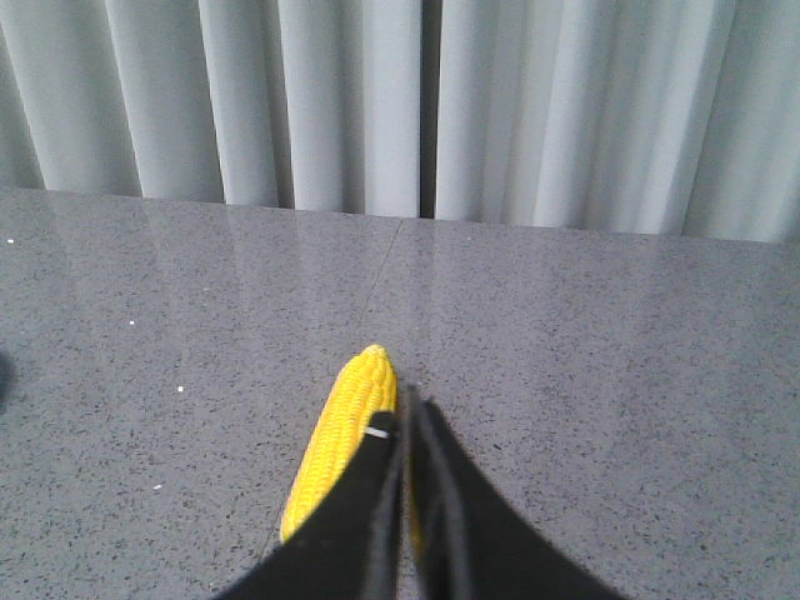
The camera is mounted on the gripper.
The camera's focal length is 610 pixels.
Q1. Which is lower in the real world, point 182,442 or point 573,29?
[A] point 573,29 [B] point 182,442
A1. [B]

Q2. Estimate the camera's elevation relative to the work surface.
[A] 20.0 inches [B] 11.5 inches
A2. [B]

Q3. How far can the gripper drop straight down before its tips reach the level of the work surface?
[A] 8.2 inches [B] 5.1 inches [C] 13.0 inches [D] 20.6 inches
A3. [A]

